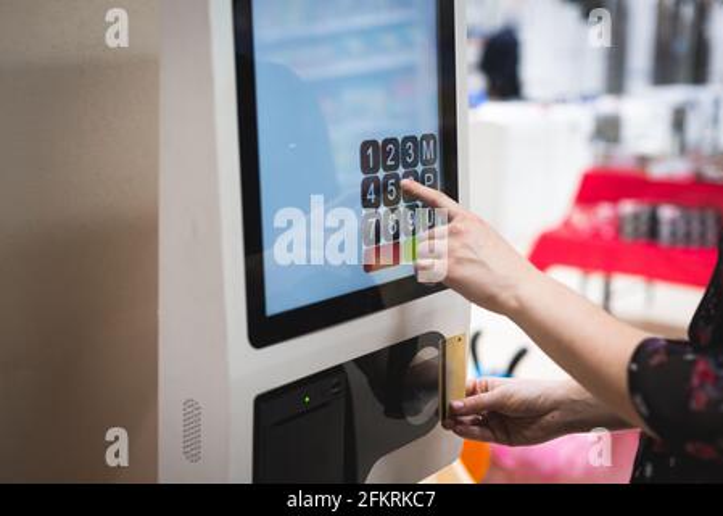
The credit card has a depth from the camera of 136 centimetres.
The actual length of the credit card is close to 8 centimetres.
